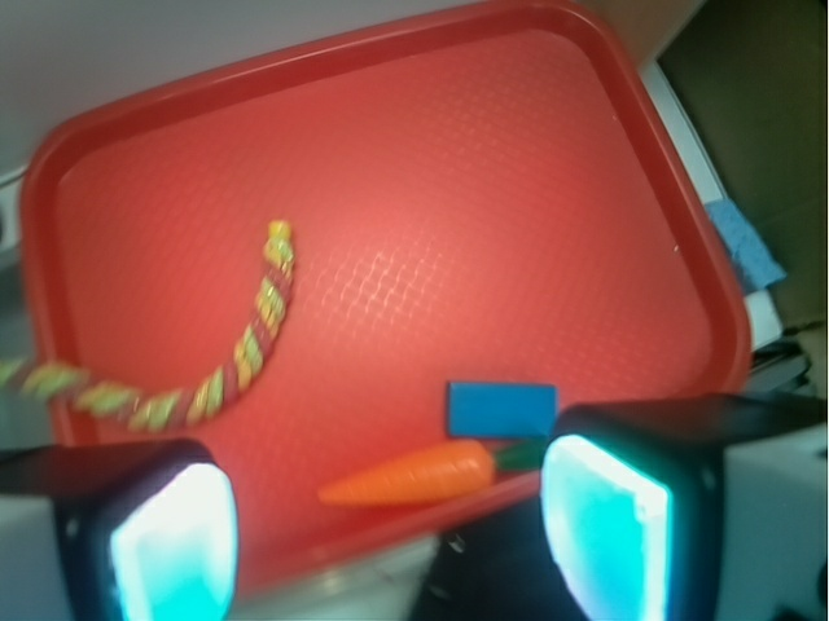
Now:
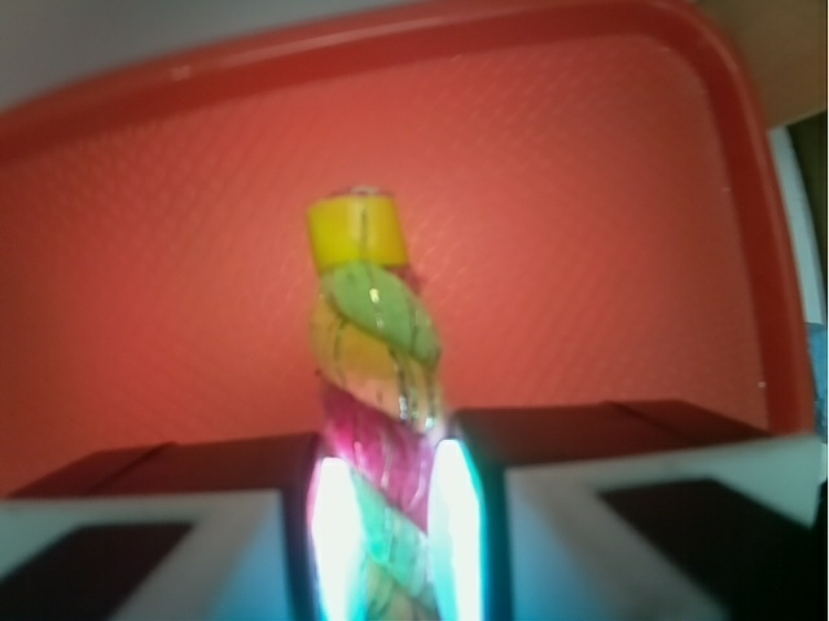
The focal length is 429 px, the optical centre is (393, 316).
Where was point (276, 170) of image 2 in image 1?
[296, 135]
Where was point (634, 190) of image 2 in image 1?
[546, 126]
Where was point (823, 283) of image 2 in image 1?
[713, 176]
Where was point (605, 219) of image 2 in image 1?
[528, 146]
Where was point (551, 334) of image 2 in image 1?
[502, 226]
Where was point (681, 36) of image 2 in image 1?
[564, 24]
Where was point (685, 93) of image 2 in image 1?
[574, 61]
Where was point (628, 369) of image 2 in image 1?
[565, 246]
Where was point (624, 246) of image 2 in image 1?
[546, 163]
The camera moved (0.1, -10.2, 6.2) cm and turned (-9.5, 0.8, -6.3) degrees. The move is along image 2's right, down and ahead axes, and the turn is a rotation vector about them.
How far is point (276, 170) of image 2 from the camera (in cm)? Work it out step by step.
Same point in image 1: (296, 135)
Lens distortion: small
With the camera's turn undone = (296, 135) rotated by (9.5, -0.8, 6.3) degrees = (307, 32)
Disparity in y = 32 − 170 = -138 px
Pixels from centre = 32 − 316 = -284 px
Depth = (focal length × move down − pixels from centre × move ahead) ÷ disparity = (429 × (-10.2) − (-284) × 6.2) ÷ (-138) = (-4375.8 − (-1760.8)) ÷ (-138) = -2615 ÷ (-138) = 18.9 cm
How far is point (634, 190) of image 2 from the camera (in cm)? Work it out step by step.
Same point in image 1: (546, 126)
Lens distortion: small
With the camera's turn undone = (546, 126) rotated by (9.5, -0.8, 6.3) degrees = (578, 55)
Disparity in y = 55 − 190 = -135 px
Pixels from centre = 55 − 316 = -261 px
Depth = (focal length × move down − pixels from centre × move ahead) ÷ disparity = (429 × (-10.2) − (-261) × 6.2) ÷ (-135) = (-4375.8 − (-1618.2)) ÷ (-135) = -2757.6 ÷ (-135) = 20.4 cm
